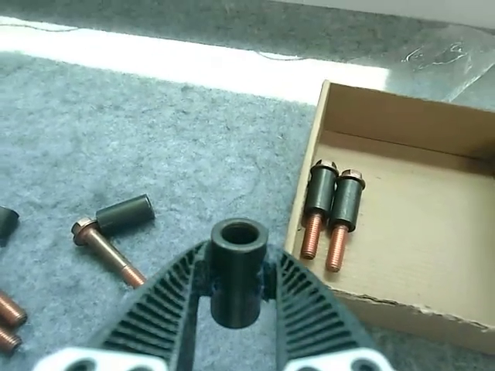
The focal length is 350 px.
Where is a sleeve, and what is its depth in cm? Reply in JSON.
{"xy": [236, 270], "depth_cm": 11.1}
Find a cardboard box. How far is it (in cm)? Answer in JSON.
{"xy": [401, 124], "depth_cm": 27.2}
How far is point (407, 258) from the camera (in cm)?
23.2
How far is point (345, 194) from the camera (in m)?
0.239
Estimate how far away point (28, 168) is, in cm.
26.6
